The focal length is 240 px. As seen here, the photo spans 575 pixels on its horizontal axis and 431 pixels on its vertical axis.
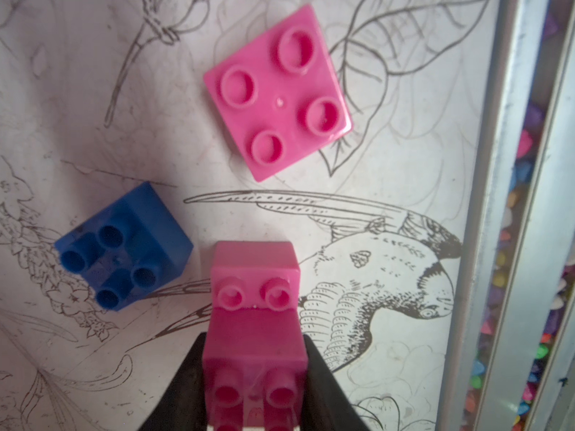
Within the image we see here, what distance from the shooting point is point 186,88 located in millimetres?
77

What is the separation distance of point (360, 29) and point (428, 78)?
28 millimetres

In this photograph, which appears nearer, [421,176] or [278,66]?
[278,66]

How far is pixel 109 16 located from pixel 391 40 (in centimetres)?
8.9

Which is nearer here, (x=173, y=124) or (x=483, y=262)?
(x=173, y=124)

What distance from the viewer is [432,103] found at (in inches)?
3.56

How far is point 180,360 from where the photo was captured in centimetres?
11.9

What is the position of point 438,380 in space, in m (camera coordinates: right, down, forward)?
(0.079, 0.083, 0.143)

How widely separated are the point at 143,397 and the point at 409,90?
185 millimetres

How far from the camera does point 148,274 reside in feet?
0.257

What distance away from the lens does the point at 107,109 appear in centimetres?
7.5

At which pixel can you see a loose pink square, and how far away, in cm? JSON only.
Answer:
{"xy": [276, 91], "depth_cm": 6.4}

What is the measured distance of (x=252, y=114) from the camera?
0.065 meters

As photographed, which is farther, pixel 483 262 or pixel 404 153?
pixel 483 262

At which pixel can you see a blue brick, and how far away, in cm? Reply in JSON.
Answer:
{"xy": [124, 248], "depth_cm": 7.2}

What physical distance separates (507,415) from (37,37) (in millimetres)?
276

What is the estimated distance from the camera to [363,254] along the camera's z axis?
0.109 m

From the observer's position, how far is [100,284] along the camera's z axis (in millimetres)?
76

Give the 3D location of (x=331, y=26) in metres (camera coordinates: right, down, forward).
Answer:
(0.013, -0.056, 0.077)
